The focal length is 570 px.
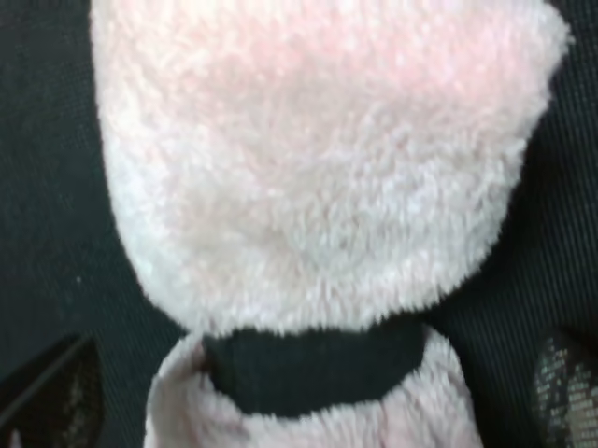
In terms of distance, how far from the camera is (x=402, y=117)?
88 mm

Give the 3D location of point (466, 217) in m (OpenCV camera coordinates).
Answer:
(0.028, -0.001, 0.096)

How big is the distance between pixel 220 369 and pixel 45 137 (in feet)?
0.357

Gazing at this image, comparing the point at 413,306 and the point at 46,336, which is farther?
the point at 46,336

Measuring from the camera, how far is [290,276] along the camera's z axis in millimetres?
103

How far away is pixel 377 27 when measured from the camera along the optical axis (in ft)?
0.279

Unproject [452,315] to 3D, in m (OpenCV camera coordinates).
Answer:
(0.048, 0.029, 0.179)

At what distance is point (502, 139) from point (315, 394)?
6.7cm

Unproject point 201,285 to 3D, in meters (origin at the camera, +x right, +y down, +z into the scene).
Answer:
(-0.019, 0.012, 0.109)

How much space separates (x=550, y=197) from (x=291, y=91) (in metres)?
0.107

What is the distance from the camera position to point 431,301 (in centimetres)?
10.7

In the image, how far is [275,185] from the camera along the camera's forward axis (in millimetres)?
96

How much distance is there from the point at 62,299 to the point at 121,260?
2.8 centimetres

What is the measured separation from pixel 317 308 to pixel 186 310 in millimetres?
28

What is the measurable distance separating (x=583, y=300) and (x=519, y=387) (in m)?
0.034

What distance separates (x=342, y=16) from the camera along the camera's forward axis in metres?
0.086

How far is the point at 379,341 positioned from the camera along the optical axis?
125 millimetres

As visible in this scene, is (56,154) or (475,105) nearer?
(475,105)

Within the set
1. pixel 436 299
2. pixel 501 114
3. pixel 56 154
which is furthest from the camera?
pixel 56 154

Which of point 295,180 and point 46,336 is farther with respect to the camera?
point 46,336

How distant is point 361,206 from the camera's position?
0.096 m

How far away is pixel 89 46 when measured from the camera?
0.592ft

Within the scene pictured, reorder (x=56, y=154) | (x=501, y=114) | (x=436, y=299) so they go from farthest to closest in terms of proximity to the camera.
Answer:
(x=56, y=154)
(x=436, y=299)
(x=501, y=114)
